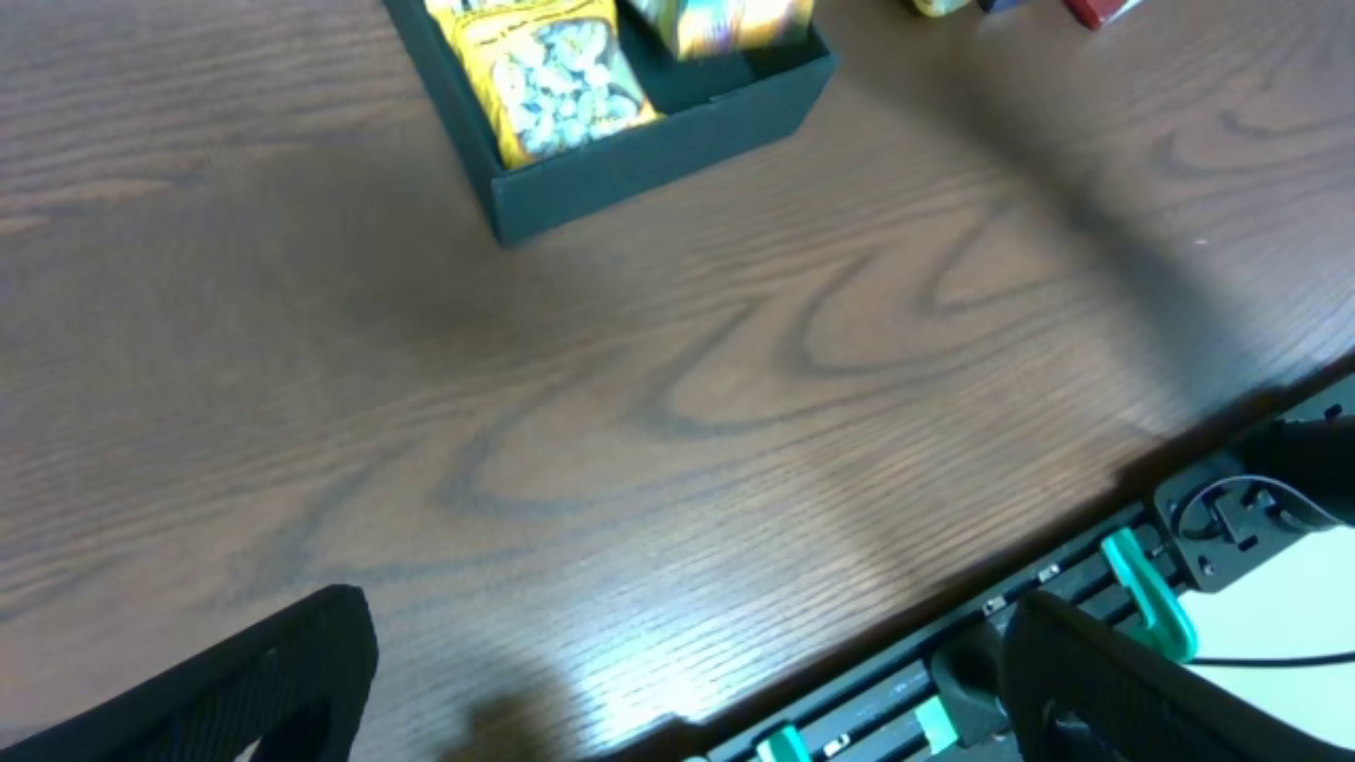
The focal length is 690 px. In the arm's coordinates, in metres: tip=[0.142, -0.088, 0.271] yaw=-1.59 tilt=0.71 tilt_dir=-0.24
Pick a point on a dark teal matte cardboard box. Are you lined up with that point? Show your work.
Dark teal matte cardboard box: pixel (731, 102)
Where the gripper would land, going straight down: (579, 566)
Error right in the image ≈ 0.065 m
Error up in the image ≈ 0.239 m
Image right, in the arm's axes = (cos(yaw), sin(yaw)) = (cos(-1.59), sin(-1.59)) = (-0.019, -1.000)
Image up, in the arm's axes = (-sin(yaw), cos(yaw)) = (1.000, -0.019)
Move = error right * image right + error up * image up = 0.065 * (-0.019, -1.000) + 0.239 * (1.000, -0.019) = (0.238, -0.070) m
New position = tip + move = (0.142, -0.088) + (0.238, -0.070) = (0.380, -0.158) m
Length of the move = sqrt(0.238^2 + (-0.070)^2) = 0.248 m
Lined up (within 0.02 m)? 0.248 >= 0.02, so no
